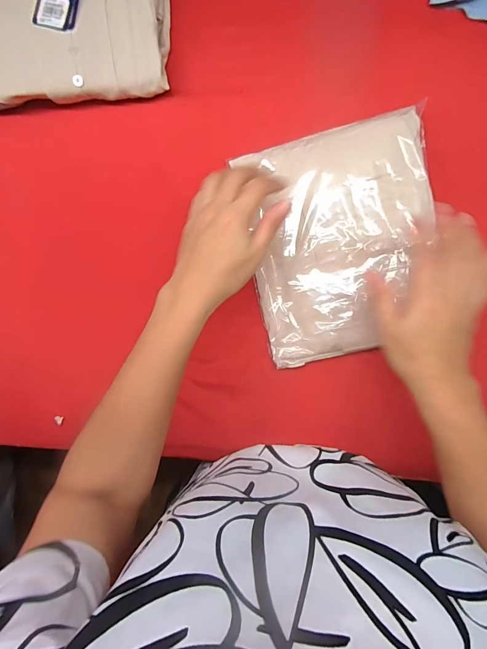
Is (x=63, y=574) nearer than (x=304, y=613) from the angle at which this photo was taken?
No

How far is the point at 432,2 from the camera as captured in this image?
1.261 ft

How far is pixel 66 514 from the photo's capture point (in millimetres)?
275

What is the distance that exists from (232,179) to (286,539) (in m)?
0.289

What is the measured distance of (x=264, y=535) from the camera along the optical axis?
222mm

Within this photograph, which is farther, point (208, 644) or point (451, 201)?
point (451, 201)

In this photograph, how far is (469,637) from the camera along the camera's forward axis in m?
0.168

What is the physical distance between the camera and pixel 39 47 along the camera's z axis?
0.391 m

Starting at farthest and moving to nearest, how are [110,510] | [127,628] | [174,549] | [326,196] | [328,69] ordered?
[328,69] → [326,196] → [110,510] → [174,549] → [127,628]

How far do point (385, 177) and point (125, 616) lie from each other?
420 mm

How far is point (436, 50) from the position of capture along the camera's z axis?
0.395 meters

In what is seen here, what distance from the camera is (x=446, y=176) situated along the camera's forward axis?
40.9 cm

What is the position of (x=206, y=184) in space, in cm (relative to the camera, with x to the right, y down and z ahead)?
(-3.4, -13.1, 31.8)

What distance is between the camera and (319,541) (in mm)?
223

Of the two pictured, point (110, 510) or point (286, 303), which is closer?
point (110, 510)

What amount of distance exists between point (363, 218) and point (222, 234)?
17.2 centimetres

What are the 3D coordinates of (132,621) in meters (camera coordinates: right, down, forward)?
(-0.056, 0.150, 0.173)

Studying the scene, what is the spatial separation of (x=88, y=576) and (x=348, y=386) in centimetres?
30.7

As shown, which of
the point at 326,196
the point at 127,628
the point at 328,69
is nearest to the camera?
the point at 127,628

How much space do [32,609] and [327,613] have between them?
0.545ft

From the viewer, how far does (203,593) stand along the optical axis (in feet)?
0.627

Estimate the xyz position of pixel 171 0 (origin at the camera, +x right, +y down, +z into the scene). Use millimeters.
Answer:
(-88, -396, 418)

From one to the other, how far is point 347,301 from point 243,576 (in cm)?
27.9
